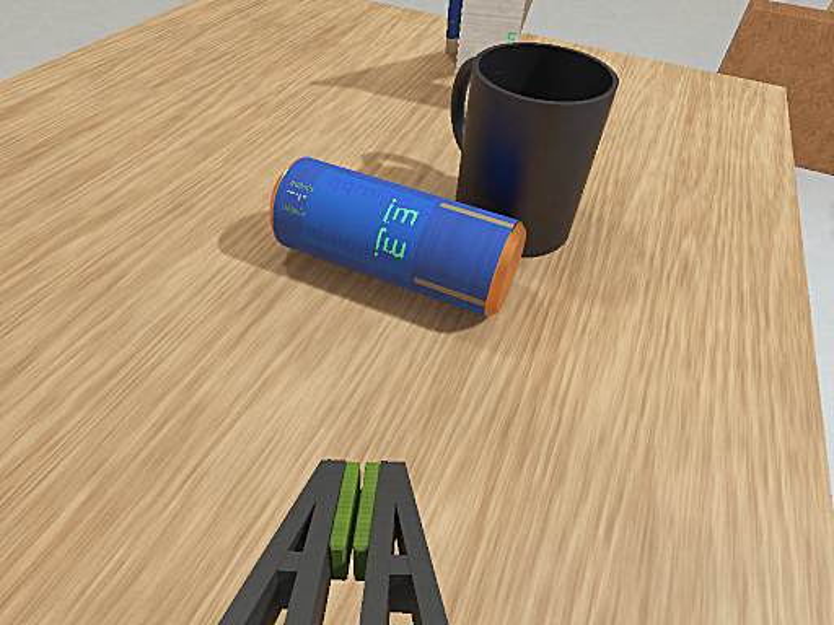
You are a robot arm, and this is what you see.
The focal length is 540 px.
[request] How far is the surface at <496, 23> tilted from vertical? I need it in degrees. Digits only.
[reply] 0
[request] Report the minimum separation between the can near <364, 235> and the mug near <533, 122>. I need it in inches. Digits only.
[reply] 0.6
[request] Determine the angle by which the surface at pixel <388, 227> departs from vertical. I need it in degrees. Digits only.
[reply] 47
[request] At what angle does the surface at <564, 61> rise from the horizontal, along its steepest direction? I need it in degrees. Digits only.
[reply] 90
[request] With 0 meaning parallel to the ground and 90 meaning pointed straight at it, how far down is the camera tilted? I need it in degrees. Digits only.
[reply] 47
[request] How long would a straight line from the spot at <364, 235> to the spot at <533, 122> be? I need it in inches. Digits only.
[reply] 4.0
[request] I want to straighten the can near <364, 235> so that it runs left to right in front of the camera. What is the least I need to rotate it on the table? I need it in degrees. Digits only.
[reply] 24
